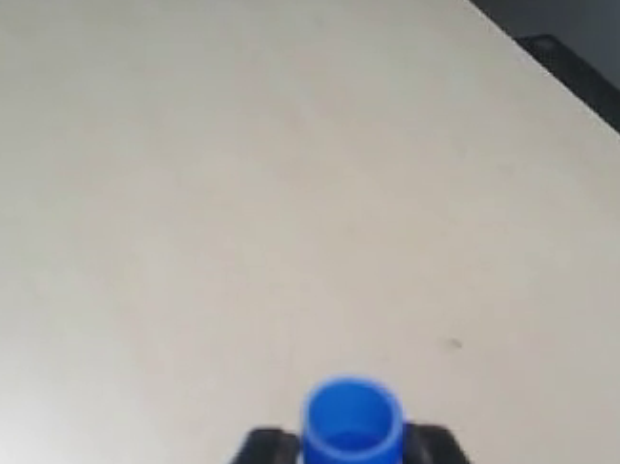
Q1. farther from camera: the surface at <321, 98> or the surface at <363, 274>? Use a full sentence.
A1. From the camera's viewpoint, the farther of the surface at <321, 98> and the surface at <363, 274> is the surface at <321, 98>.

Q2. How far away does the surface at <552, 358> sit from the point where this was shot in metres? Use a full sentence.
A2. The surface at <552, 358> is at a depth of 0.421 meters.

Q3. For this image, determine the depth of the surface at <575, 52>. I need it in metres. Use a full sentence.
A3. The z-distance from the camera to the surface at <575, 52> is 1.180 meters.

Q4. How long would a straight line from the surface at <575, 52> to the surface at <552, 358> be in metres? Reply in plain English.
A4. Straight-line distance, the surface at <575, 52> to the surface at <552, 358>: 0.841 meters.

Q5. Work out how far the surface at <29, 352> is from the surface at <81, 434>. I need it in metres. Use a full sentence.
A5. The estimated distance from the surface at <81, 434> to the surface at <29, 352> is 0.050 meters.

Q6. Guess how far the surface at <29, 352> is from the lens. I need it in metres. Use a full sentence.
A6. The surface at <29, 352> is at a depth of 0.395 meters.

